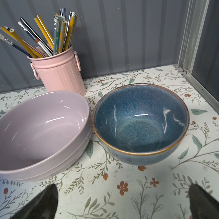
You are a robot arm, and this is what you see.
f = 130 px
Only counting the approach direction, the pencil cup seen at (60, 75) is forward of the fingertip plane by 23.7cm.
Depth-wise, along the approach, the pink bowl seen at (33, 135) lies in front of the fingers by 15.7cm.
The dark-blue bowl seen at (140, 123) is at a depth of 26.5cm.
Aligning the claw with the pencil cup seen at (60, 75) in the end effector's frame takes 13.6cm left and 2.9cm up.
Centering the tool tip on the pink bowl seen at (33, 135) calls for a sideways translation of 17.4cm left.
